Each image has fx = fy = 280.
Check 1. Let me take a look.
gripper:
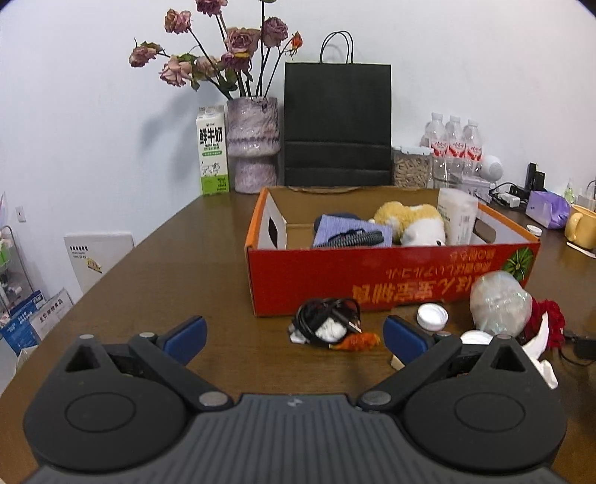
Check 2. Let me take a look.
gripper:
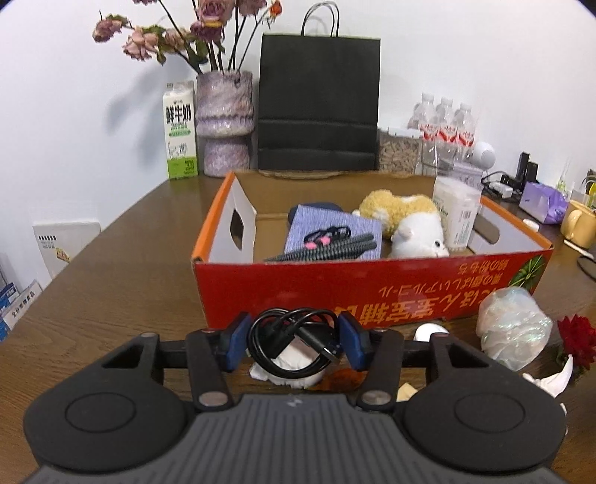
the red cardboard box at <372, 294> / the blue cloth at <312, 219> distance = 14.7 centimeters
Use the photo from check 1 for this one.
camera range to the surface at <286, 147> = 64.0 centimeters
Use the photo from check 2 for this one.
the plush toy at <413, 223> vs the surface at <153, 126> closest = the plush toy at <413, 223>
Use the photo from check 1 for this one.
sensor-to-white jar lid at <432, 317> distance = 23.4 centimeters
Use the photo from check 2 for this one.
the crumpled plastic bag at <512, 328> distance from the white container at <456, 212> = 18.9 centimeters
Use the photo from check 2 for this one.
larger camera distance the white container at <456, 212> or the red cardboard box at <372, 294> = the white container
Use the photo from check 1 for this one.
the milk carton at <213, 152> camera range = 66.7 centimeters
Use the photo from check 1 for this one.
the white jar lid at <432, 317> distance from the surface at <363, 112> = 52.5 centimeters
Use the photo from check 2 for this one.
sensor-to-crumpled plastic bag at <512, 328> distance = 14.2 centimeters
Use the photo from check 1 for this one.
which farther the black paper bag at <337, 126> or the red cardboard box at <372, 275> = the black paper bag
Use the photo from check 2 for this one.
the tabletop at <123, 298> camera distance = 23.7 centimeters
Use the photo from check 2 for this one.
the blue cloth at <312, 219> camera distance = 31.0 centimeters
